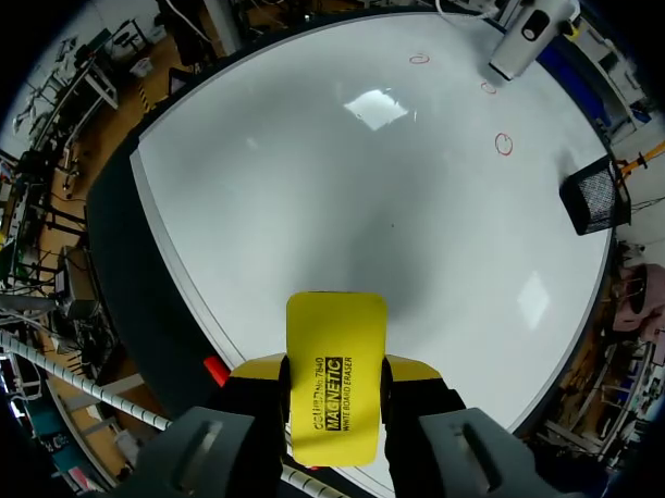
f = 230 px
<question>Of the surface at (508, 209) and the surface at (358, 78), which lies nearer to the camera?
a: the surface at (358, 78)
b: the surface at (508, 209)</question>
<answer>b</answer>
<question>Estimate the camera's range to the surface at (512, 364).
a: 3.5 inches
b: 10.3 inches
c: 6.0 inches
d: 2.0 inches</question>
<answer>c</answer>
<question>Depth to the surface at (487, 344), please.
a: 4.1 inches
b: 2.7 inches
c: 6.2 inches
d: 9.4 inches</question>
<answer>c</answer>
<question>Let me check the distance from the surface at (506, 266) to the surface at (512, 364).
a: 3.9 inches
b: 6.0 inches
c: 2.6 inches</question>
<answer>a</answer>
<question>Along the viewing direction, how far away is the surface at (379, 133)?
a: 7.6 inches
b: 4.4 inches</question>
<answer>a</answer>
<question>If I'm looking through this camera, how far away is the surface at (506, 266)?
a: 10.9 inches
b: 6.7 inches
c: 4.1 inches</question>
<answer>b</answer>
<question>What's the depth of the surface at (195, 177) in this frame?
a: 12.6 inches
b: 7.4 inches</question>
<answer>b</answer>
